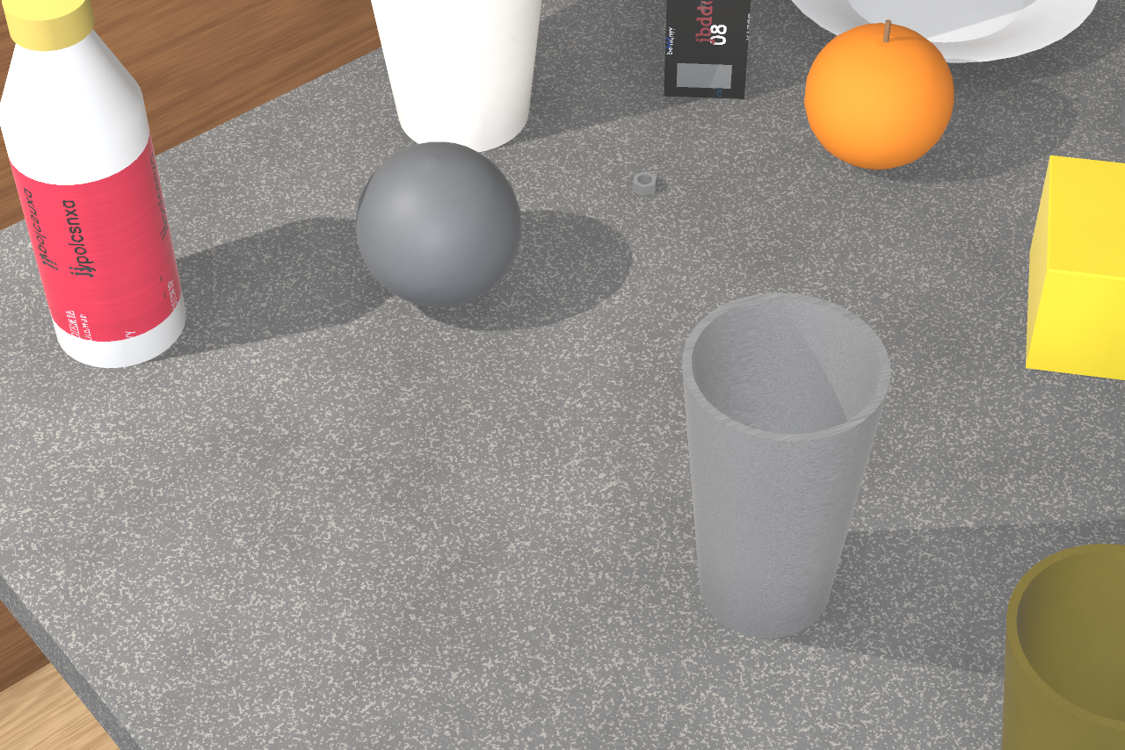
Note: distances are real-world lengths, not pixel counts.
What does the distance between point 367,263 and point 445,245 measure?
39mm

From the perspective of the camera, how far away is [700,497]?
0.673 m

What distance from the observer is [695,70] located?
0.914 meters

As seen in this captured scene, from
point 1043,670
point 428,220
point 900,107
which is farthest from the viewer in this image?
point 900,107

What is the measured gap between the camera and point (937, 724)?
685mm

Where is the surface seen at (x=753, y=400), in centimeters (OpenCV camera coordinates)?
(6.6, 0.9, 69.5)

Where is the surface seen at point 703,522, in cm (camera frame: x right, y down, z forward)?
(4.8, 5.0, 68.2)

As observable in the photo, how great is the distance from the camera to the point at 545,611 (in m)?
0.720

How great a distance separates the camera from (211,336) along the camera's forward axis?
82.0 cm

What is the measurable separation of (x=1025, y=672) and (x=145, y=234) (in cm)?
37.2

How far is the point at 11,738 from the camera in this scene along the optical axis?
4.830 ft

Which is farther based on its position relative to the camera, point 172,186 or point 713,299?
point 172,186

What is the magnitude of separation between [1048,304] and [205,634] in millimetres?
340

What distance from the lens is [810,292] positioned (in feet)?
2.738

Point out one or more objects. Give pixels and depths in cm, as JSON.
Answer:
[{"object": "cup", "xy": [774, 480], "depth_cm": 63.9}, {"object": "ball", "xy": [438, 224], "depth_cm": 78.3}]

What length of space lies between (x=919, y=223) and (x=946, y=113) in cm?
4.8

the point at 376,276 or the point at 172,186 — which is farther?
the point at 172,186

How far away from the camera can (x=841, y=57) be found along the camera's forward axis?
2.808 feet
